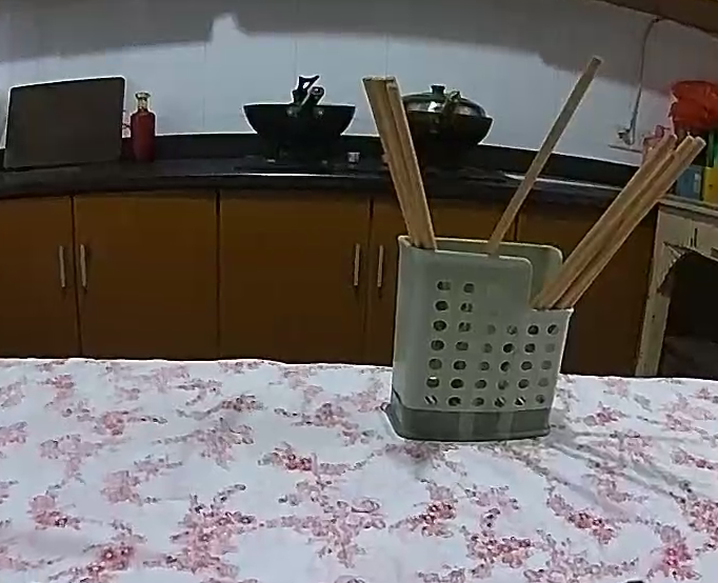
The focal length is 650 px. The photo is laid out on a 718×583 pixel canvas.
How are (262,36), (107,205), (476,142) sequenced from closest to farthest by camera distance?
(107,205)
(476,142)
(262,36)

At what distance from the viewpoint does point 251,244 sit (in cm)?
160.8

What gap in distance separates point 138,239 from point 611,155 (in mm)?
1627

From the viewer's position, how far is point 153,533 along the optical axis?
1.095 feet

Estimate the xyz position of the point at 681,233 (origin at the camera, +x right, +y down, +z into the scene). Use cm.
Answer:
(81.1, -17.7, 149.7)

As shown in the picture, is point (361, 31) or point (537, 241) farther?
point (361, 31)

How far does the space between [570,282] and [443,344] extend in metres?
0.104

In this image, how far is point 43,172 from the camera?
179.9cm

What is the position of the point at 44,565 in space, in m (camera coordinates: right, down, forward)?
(-0.168, 0.139, 0.291)

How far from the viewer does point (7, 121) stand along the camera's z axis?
1935 millimetres

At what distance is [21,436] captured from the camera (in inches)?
17.09

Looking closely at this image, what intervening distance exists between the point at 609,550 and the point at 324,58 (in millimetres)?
1972

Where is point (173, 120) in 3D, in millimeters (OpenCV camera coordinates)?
(-606, -588, 2055)

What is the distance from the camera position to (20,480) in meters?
0.372

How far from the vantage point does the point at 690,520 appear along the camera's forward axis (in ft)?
1.230

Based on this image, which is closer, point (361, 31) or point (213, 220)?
point (213, 220)

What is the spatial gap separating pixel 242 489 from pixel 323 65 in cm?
189.2

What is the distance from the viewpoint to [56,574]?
0.286 m

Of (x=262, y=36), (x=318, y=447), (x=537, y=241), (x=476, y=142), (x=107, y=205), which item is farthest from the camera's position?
(x=262, y=36)

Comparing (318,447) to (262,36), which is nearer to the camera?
(318,447)

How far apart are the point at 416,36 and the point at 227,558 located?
2.036 m

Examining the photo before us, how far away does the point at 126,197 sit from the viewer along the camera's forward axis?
1.550 m

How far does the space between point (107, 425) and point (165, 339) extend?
1.218 meters
